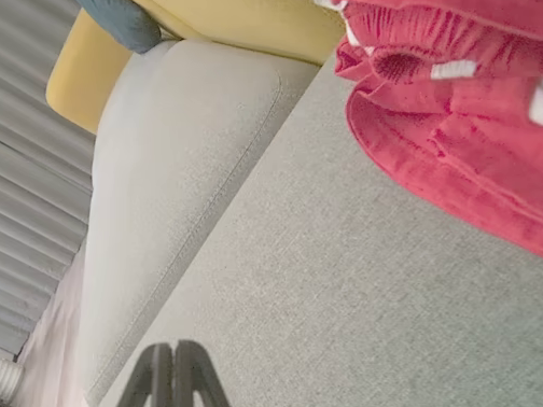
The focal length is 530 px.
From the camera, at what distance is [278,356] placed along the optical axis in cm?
26.5

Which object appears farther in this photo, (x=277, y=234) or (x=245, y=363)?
(x=277, y=234)

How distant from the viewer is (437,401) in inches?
7.33

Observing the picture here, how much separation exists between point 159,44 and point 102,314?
139.6cm

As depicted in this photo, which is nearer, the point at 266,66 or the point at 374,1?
the point at 374,1

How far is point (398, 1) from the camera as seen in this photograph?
188mm

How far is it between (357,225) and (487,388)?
0.366 ft

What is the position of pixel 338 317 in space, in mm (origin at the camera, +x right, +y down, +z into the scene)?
(31, 52, 247)

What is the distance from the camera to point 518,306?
7.33 inches

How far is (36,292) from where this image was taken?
3951 millimetres

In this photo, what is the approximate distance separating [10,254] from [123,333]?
360.9 centimetres

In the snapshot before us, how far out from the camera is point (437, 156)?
0.247 meters

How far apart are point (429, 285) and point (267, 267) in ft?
0.401

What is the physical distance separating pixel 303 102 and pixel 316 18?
0.628 ft

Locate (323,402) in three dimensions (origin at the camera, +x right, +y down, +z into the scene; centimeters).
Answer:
(2.3, 8.5, 22.5)

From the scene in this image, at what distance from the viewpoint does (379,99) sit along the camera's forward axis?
26.8cm

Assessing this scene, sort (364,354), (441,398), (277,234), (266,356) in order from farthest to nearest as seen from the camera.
(277,234) → (266,356) → (364,354) → (441,398)

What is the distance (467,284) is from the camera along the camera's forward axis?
20.5cm

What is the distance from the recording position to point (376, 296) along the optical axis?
0.773 ft

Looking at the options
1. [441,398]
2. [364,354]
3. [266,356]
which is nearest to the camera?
[441,398]

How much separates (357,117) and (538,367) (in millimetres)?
147

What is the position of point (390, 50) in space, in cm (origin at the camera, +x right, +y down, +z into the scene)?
(4.3, -5.5, 22.6)

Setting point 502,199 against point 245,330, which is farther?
point 245,330
